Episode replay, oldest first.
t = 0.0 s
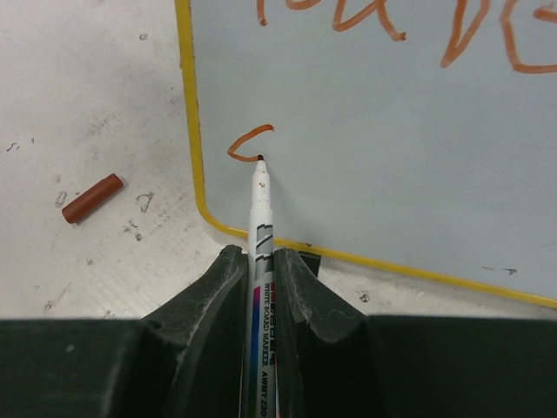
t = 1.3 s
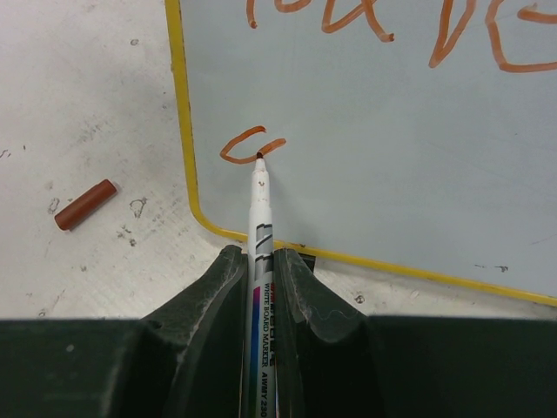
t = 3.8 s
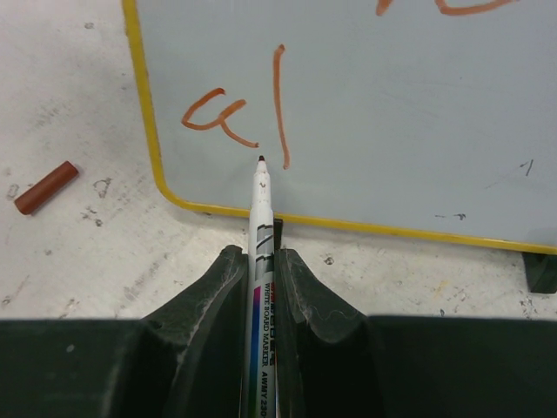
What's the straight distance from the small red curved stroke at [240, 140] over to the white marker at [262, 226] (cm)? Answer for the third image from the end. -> roughly 5.1 centimeters
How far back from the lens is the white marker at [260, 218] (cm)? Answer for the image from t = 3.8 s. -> roughly 15.2 centimeters
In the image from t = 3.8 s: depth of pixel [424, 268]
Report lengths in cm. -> roughly 23.3 centimeters
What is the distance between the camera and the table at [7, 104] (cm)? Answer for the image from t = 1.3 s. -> roughly 28.5 centimeters
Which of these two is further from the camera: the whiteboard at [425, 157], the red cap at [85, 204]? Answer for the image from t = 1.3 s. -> the red cap
